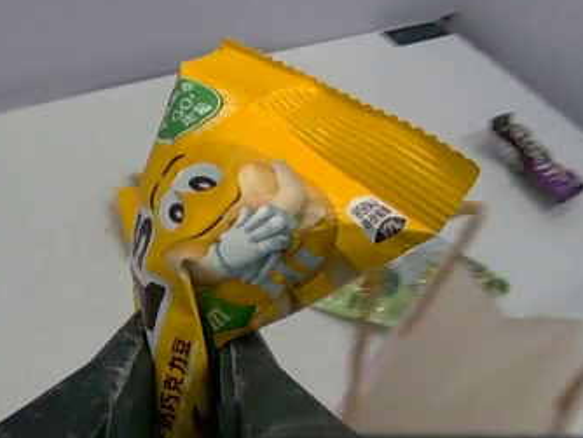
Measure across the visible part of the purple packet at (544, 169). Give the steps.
True size ≈ 11.0 cm
Edge pixels: (491, 123), (573, 194)
Size in the image = √((573 − 491)² + (194 − 123)²) = 108 px
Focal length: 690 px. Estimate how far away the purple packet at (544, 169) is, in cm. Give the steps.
Distance = focal length × true size / size in the image = 690 × 11.0 / 108 = 70.3 cm
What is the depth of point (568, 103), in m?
0.875
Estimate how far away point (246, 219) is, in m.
0.120
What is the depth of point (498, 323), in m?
0.581
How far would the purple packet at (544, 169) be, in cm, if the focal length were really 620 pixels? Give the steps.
Distance = focal length × true size / size in the image = 620 × 11.0 / 108 = 63.1 cm
